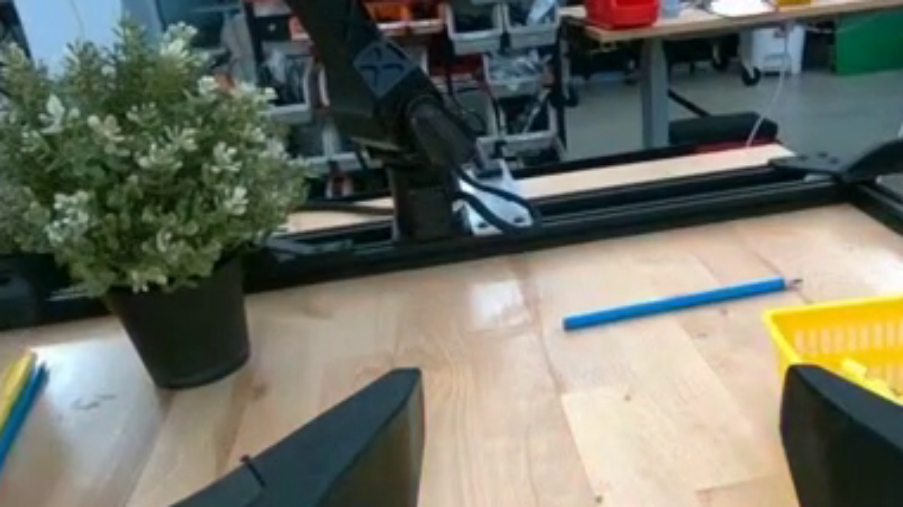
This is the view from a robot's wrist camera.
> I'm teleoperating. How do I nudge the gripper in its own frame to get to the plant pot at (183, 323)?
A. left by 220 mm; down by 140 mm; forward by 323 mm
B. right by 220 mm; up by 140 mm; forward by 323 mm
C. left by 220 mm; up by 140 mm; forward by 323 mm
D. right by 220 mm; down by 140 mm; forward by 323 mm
A
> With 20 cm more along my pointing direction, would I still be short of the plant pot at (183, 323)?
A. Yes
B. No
A
